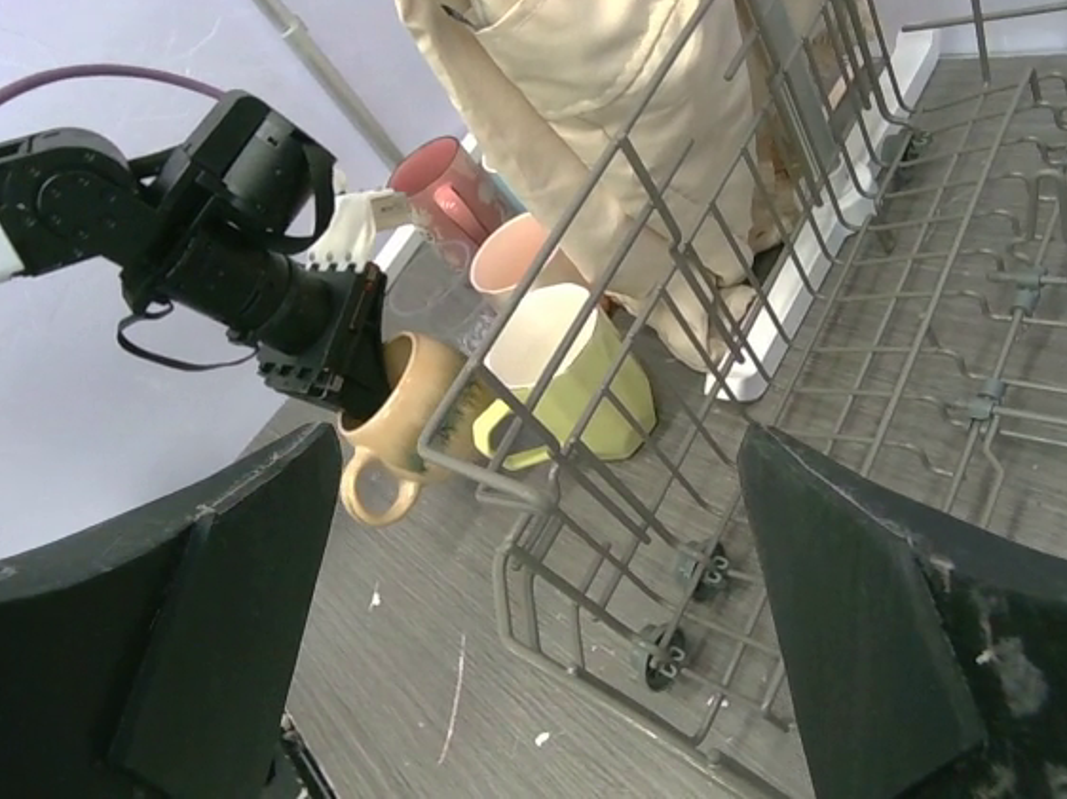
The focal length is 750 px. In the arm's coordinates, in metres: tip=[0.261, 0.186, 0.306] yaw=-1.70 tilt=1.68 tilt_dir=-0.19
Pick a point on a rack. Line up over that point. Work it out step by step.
Rack: pixel (976, 401)
Spot straight below the gripper: below the picture
Offset right in the picture ≈ 0.118 m
Offset up in the picture ≈ 0.182 m
Picture right, in the arm's axes = (cos(yaw), sin(yaw)) = (cos(-1.70), sin(-1.70)) = (-0.129, -0.992)
Picture up, in the arm's axes = (-sin(yaw), cos(yaw)) = (0.992, -0.129)
Move = offset right × picture right + offset up × picture up = 0.118 × (-0.129, -0.992) + 0.182 × (0.992, -0.129) = (0.165, -0.141) m
Target = tip + move = (0.261, 0.186) + (0.165, -0.141) = (0.426, 0.045) m
Length of the move = √(0.165² + (-0.141)²) = 0.217 m
Lined up already (within 0.02 m)? 0.217 ≥ 0.02, so no
